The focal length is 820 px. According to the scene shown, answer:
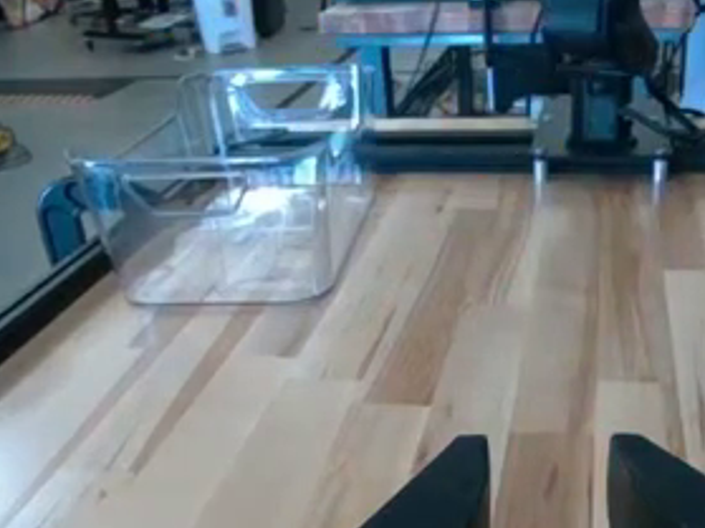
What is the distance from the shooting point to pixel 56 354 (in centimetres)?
54.1

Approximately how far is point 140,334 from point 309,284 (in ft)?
0.372

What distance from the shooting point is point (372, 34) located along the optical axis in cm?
165.6

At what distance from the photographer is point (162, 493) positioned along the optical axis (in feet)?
1.320

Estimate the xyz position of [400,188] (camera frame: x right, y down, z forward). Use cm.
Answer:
(4.6, -6.8, 75.6)

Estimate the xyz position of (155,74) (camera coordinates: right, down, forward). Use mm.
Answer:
(-1073, -1048, 4907)

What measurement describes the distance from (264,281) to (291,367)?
0.320 feet

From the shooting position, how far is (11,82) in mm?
4965

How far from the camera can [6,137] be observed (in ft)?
13.192

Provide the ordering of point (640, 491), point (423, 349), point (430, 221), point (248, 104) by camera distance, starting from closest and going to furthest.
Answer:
point (640, 491) → point (423, 349) → point (430, 221) → point (248, 104)

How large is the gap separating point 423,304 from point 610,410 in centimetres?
16.7

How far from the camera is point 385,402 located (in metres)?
0.447

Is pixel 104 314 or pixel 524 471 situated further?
pixel 104 314

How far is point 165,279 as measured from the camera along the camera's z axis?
582 mm

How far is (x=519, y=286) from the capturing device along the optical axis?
1.806 feet

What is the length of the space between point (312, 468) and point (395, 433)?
0.047m

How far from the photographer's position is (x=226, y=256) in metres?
0.568

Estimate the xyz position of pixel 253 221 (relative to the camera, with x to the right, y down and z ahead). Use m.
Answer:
(-0.062, -0.027, 0.554)

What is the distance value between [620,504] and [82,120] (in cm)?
459.2

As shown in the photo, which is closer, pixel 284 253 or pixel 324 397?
pixel 324 397

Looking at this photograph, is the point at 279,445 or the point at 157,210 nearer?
the point at 279,445

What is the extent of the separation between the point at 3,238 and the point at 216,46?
5.472 ft

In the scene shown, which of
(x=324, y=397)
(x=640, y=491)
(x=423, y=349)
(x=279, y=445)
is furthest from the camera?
(x=423, y=349)
